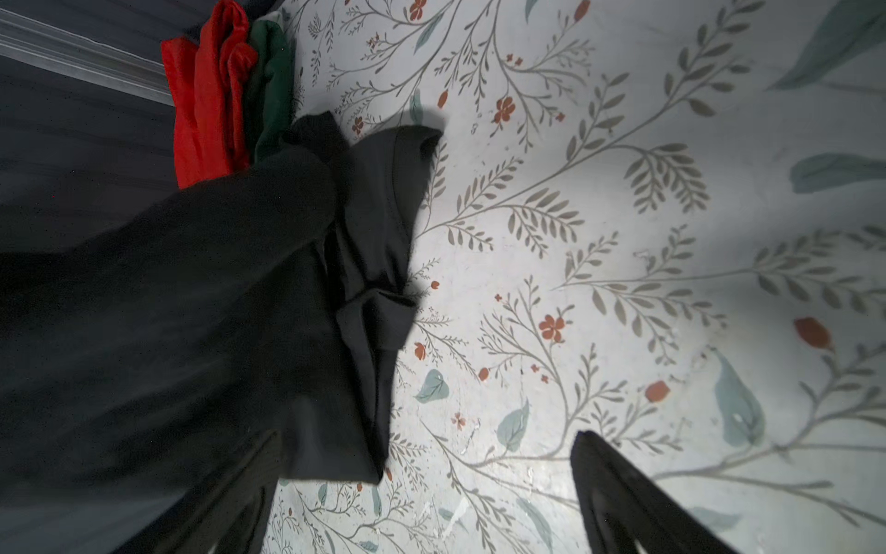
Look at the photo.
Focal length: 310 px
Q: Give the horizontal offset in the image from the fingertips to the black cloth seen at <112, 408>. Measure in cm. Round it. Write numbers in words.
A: Seventeen centimetres to the left.
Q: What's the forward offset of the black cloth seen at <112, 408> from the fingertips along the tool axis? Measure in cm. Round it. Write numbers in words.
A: Six centimetres.
